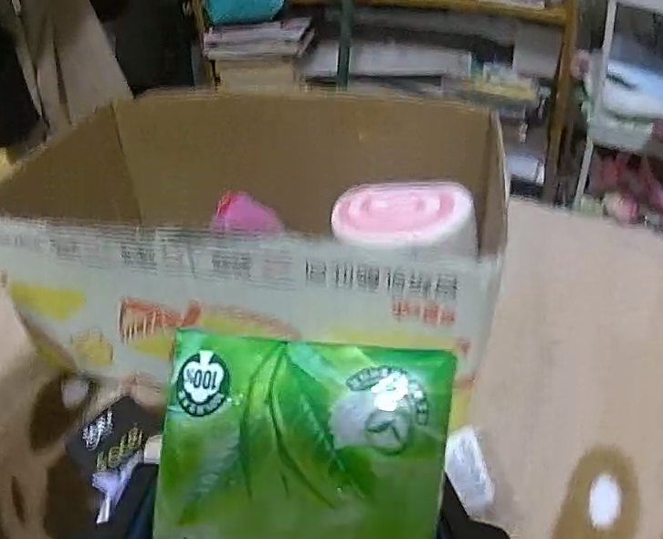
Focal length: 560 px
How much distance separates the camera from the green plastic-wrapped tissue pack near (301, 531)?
That's 0.087 m.
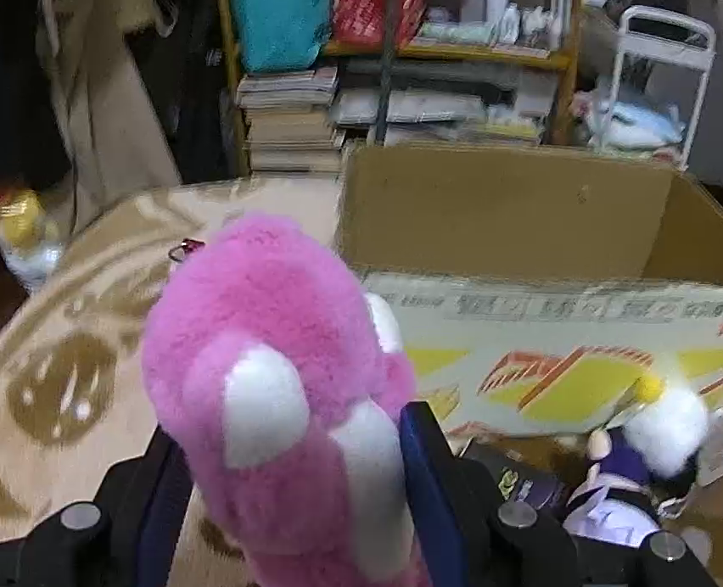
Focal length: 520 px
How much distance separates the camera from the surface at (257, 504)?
That's 0.079 m.
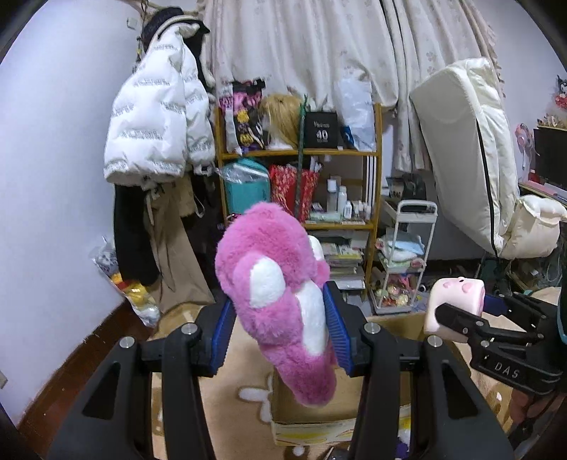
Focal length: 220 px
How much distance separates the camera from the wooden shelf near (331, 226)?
That's 0.941 m.
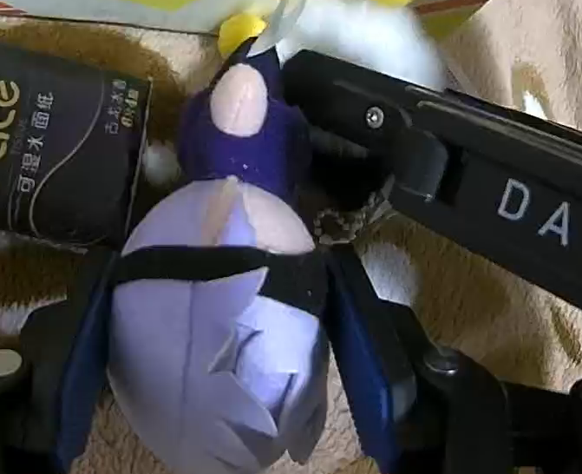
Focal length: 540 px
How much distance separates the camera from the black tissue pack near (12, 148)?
That's 0.108 m.
